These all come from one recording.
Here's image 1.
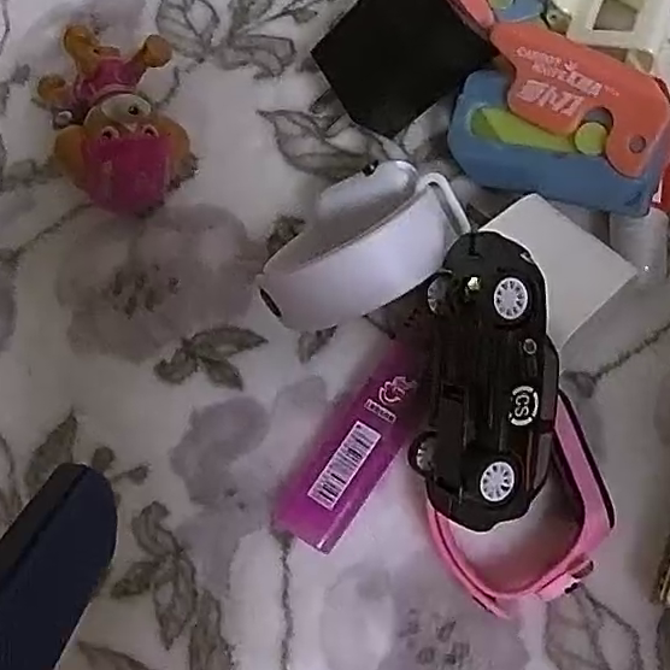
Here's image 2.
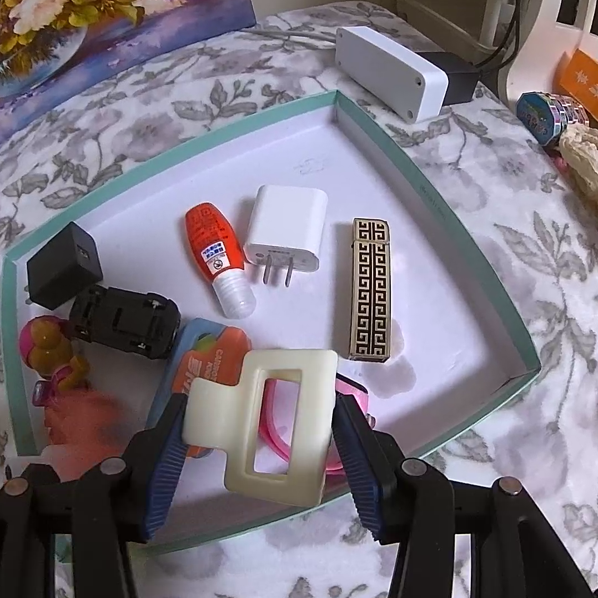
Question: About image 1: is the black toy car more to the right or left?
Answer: right

